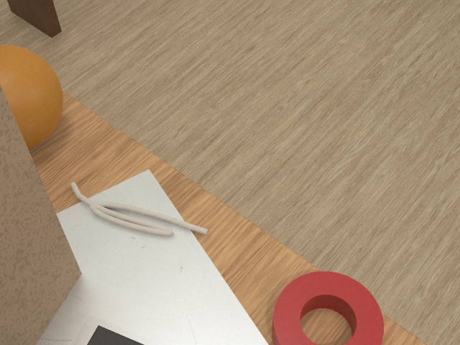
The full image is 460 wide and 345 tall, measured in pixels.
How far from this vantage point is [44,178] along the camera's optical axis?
0.44 m

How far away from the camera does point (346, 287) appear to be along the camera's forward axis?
1.205ft

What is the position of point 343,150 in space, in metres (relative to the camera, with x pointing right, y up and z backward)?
(0.284, 0.055, -1.563)

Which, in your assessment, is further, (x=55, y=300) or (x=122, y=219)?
(x=122, y=219)

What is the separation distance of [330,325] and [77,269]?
6.19 inches

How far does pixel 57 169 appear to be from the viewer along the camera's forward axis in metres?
0.45

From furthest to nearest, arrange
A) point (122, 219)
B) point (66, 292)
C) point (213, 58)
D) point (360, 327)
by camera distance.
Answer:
1. point (213, 58)
2. point (122, 219)
3. point (66, 292)
4. point (360, 327)

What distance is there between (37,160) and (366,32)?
60.06 inches

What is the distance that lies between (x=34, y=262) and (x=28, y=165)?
0.208 feet

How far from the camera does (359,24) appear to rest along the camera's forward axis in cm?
184.3

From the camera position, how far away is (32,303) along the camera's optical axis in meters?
0.35

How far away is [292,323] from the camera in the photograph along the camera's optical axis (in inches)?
13.94

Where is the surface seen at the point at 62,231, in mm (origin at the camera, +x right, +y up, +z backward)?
(-94, -33, -351)

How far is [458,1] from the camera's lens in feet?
6.24

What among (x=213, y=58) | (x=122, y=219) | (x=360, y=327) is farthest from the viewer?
(x=213, y=58)

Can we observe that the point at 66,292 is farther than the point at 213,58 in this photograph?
No

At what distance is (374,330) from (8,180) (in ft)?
0.69

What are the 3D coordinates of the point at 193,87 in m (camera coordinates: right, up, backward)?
(-0.098, 0.231, -1.699)

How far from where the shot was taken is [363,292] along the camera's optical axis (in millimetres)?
365

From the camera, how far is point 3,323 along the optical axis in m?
0.33

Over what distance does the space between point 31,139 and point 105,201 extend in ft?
0.21

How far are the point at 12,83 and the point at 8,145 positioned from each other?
0.14 meters

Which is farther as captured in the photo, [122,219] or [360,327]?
[122,219]
